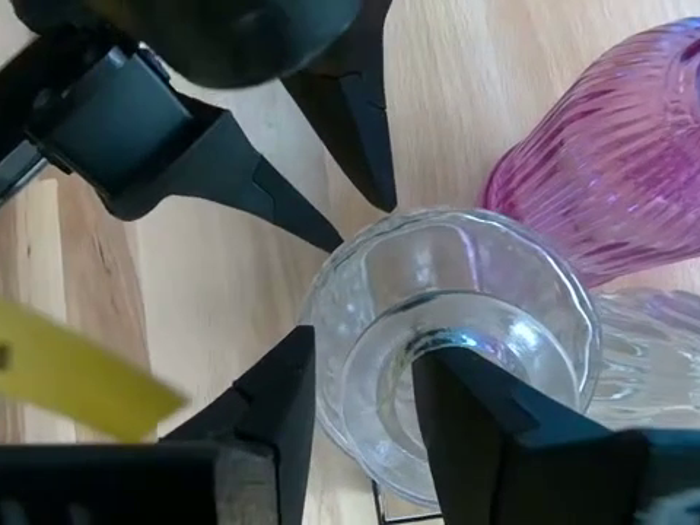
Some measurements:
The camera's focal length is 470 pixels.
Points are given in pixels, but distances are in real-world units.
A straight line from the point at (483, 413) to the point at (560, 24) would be 0.221 m long.
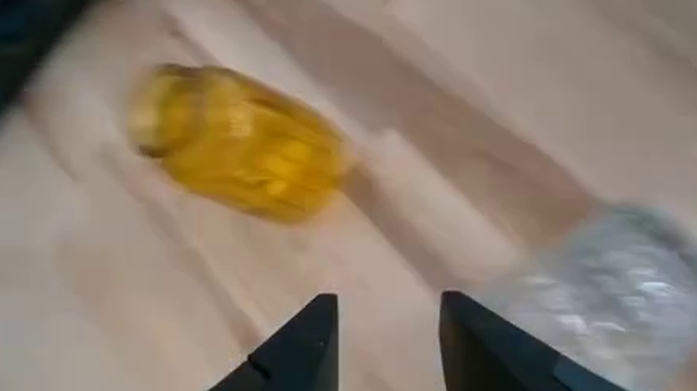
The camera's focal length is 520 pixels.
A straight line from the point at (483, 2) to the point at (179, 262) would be 0.224 m long.
